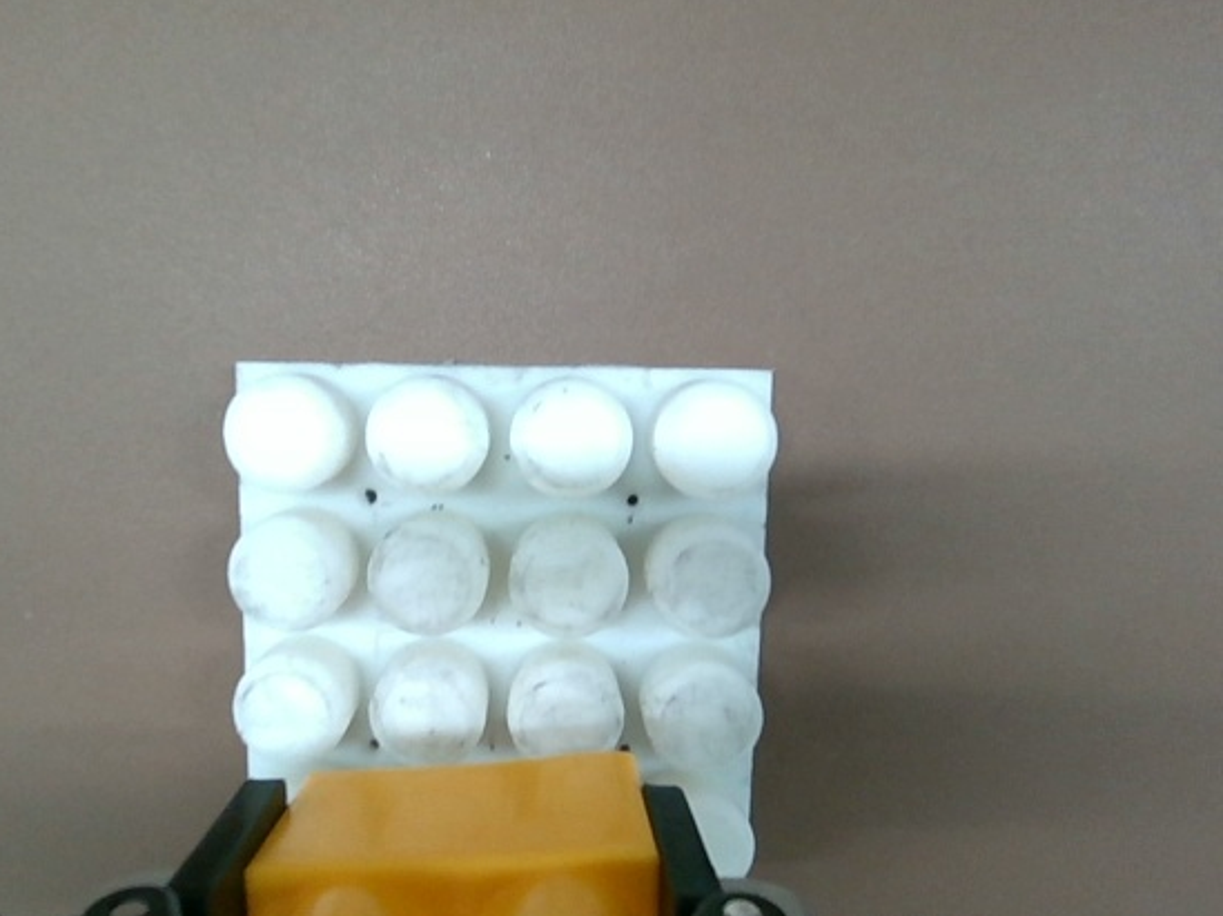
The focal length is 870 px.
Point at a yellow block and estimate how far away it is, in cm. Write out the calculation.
Pixel: (473, 892)
Opposite edges: (248, 887), (656, 887)
Size in the image = 656 - 248 = 408 px
Actual size ≈ 6.0 cm
Depth = focal length * actual size / size in the image = 870 * 6.0 / 408 = 12.8 cm
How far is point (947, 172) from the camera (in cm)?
20.4
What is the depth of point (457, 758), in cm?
20.2
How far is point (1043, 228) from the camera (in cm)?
20.6
